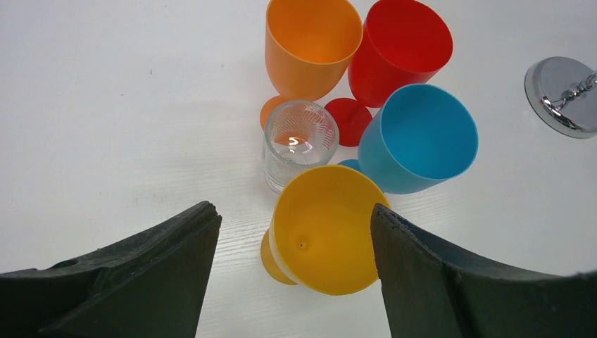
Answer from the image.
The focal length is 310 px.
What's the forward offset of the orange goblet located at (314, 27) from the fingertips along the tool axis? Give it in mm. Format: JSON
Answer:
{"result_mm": 214}
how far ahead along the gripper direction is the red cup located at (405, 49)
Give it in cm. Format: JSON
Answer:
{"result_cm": 20.5}
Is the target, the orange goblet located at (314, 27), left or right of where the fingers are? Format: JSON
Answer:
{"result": "right"}
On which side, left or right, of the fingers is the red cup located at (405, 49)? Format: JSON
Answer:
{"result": "right"}
